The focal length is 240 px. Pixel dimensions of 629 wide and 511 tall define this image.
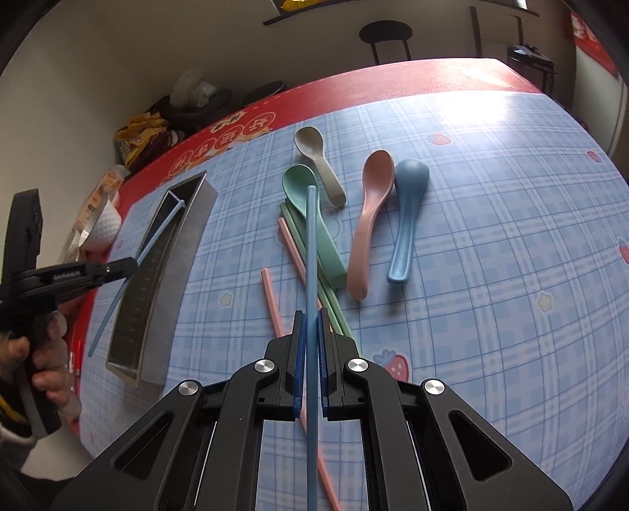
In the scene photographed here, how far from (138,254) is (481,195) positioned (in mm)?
410

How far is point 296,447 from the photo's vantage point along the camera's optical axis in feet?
0.458

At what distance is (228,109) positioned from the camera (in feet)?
3.533

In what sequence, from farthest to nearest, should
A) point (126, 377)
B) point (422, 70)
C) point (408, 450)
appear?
point (422, 70) > point (126, 377) > point (408, 450)

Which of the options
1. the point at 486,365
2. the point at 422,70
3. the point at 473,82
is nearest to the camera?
the point at 486,365

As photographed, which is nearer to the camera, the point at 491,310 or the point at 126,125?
the point at 491,310

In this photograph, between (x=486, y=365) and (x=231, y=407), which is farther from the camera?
(x=486, y=365)

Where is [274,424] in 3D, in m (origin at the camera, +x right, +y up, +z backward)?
(-0.027, -0.125, -0.154)

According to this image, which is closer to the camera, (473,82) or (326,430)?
(326,430)

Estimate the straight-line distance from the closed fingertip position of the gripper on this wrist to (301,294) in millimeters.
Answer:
73

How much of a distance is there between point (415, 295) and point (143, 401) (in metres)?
0.315

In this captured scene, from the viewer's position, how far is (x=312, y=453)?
4.31 inches

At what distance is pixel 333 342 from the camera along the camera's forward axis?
9.3 centimetres

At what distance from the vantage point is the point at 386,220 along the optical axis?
205 millimetres

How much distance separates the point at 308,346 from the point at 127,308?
27.2 cm

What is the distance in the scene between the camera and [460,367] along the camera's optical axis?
12.8cm

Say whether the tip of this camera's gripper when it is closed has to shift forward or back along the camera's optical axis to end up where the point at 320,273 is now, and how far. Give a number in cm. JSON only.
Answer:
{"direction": "forward", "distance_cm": 6.6}

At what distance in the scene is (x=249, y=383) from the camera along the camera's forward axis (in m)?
0.069

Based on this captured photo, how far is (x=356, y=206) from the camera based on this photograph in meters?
0.225

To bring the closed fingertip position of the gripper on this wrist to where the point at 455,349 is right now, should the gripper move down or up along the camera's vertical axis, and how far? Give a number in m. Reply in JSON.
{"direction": "down", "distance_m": 0.023}

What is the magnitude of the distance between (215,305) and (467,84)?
513mm

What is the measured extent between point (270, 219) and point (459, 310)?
20.3cm

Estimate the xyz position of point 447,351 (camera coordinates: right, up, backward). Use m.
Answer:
(0.093, -0.061, -0.138)

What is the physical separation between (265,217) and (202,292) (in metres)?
0.108

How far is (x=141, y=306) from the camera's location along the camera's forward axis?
267 millimetres

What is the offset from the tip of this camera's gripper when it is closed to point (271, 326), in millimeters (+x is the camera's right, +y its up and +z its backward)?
(-33, -18, -68)

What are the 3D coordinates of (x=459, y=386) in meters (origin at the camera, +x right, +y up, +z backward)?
(0.099, -0.083, -0.123)
